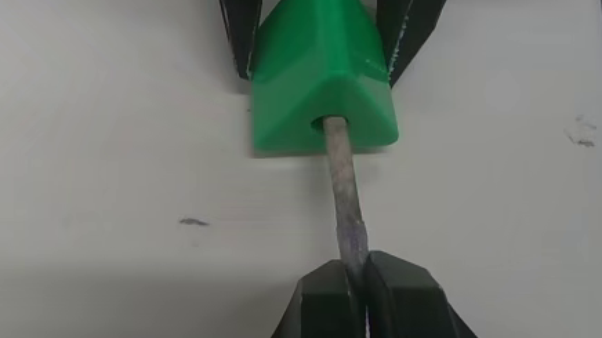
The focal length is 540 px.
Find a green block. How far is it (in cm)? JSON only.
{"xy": [319, 66], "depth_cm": 10.5}
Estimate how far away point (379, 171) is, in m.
0.128
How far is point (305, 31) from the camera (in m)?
0.110
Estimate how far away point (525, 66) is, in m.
0.143
